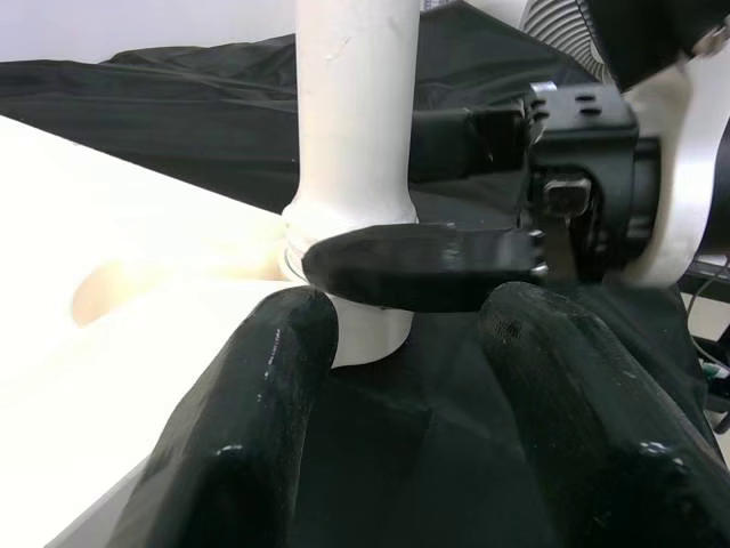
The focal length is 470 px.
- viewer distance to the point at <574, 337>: 70 mm.
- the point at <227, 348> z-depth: 72 mm.
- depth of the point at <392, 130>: 140 mm.
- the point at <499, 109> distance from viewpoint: 160 mm.
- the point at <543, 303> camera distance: 84 mm.
